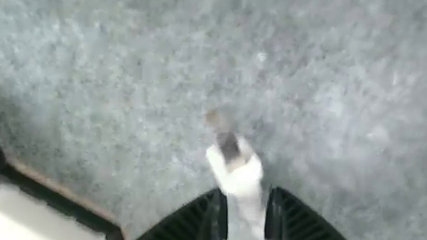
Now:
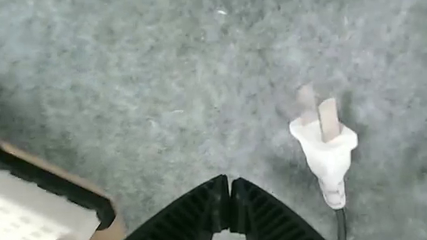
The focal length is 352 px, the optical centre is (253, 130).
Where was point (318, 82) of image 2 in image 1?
[358, 136]
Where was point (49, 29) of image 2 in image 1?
[74, 56]
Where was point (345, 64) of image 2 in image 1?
[389, 121]
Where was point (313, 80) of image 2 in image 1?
[352, 133]
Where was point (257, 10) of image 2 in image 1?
[300, 57]
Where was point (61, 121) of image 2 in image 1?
[77, 146]
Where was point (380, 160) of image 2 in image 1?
[414, 220]
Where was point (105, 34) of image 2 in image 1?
[133, 67]
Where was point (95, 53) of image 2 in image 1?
[121, 84]
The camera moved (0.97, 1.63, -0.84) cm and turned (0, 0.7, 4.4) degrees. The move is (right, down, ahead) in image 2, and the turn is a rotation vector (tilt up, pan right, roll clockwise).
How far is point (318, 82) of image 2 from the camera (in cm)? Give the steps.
Match in image 1: (358, 136)
Lens distortion: small
Without the rotation = (358, 136) rotated by (0, -0.7, -4.4) degrees = (353, 128)
Parallax in y = 128 - 82 = 46 px
Pixels from centre = 128 - 130 = -2 px
Depth = (focal length * move down - pixels from centre * move ahead) / parallax = (352 * 1.63 - (-2) * (-0.84)) / 46 = (573.76 - 1.68) / 46 = 572.08 / 46 = 12.4 cm
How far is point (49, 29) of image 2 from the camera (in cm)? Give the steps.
Match in image 1: (74, 56)
Lens distortion: small
Without the rotation = (74, 56) rotated by (0, -0.7, -4.4) degrees = (63, 70)
Parallax in y = 70 - 29 = 41 px
Pixels from centre = 70 - 130 = -60 px
Depth = (focal length * move down - pixels from centre * move ahead) / parallax = (352 * 1.63 - (-60) * (-0.84)) / 41 = (573.76 - 50.4) / 41 = 523.36 / 41 = 12.8 cm
